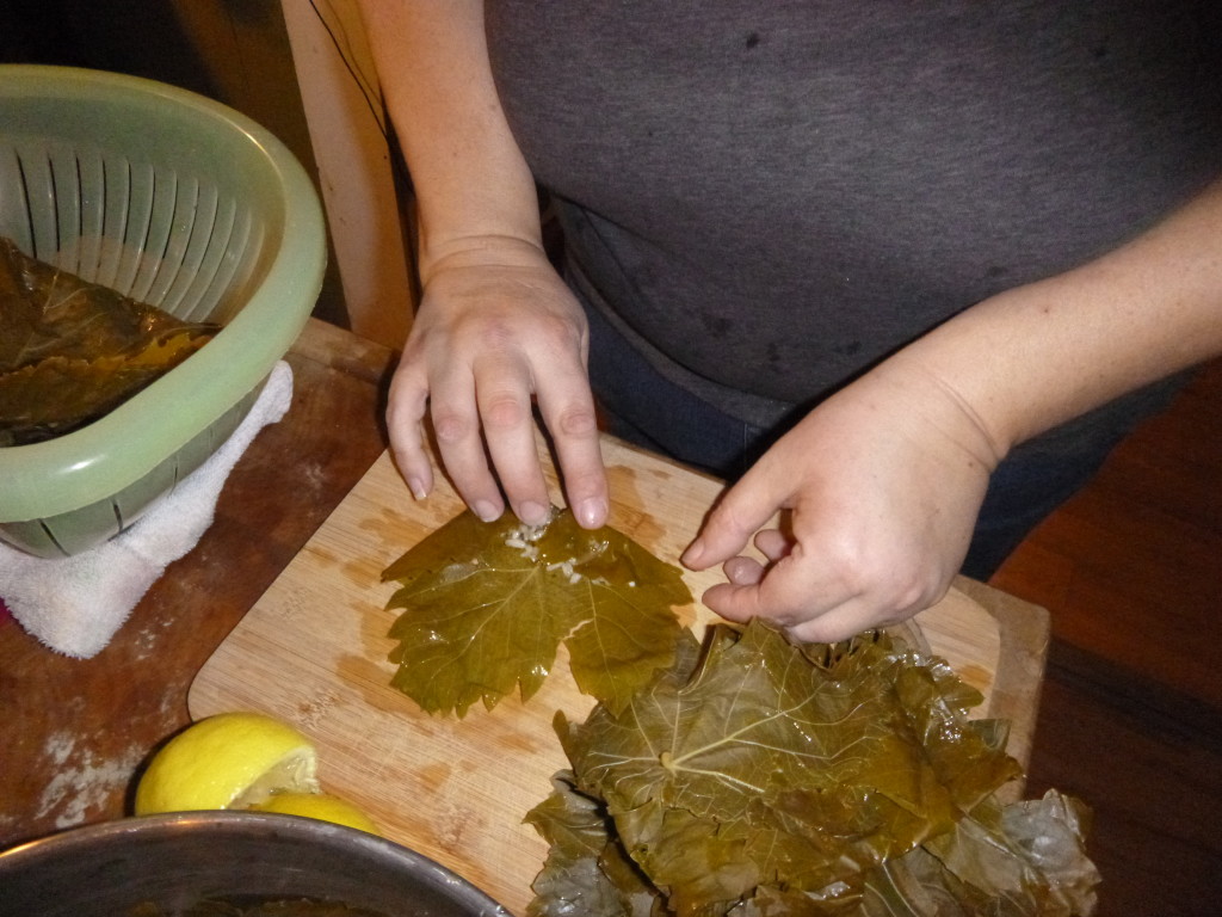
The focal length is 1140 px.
The longest visible dimension of the grape leaf near x=529, y=613 is 0.137 m.
Of the lemon wedge near x=227, y=765 and the grape leaf near x=529, y=613, the more remote from the camera is the grape leaf.
